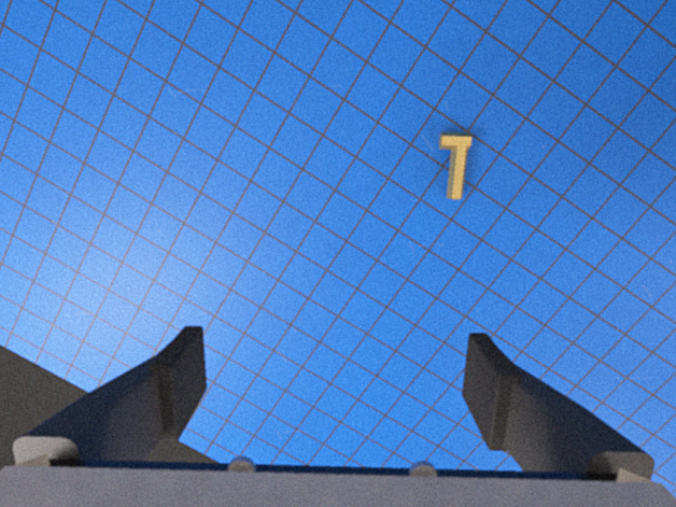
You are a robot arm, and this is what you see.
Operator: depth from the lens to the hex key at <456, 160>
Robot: 0.223 metres.
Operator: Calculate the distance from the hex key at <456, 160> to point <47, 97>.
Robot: 0.241 metres.
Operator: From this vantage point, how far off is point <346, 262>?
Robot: 0.250 metres.
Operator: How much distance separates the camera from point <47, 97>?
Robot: 0.231 metres.
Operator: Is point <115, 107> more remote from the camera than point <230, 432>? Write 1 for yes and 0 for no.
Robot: 0
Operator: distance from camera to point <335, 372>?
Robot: 0.273 metres.
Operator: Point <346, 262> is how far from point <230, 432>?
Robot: 0.157 metres.
